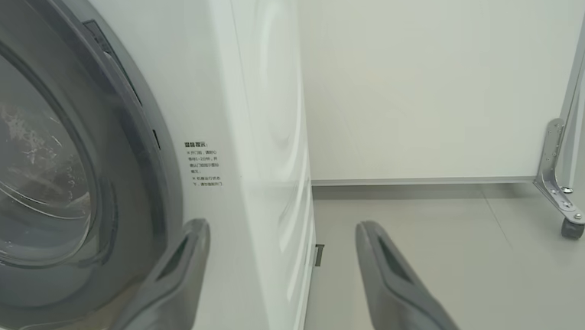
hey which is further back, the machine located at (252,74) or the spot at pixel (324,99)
My answer is the spot at pixel (324,99).
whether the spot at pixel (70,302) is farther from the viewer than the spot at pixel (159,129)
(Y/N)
Y
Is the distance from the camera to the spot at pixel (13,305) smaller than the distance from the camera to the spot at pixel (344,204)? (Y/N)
Y
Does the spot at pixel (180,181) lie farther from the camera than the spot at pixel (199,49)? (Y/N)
Y
